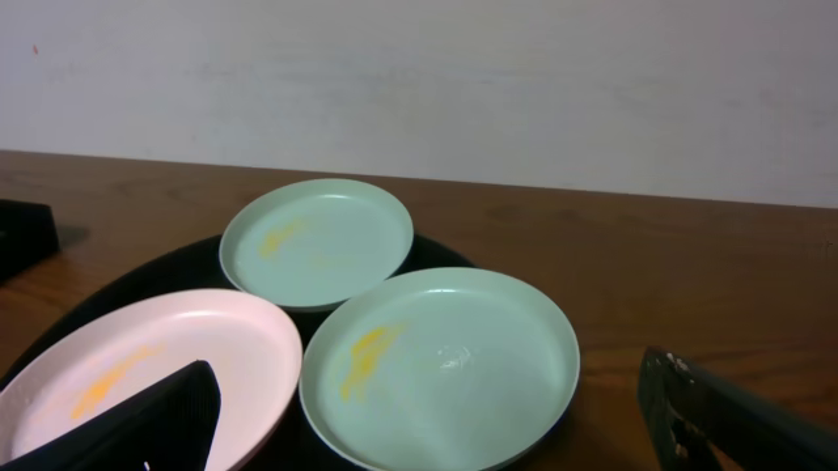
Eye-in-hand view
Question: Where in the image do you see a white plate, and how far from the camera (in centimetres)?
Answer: (145,366), 30 cm

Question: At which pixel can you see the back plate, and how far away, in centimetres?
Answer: (317,242), 42 cm

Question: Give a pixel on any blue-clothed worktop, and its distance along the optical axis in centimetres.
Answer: I can't find the blue-clothed worktop in this picture.

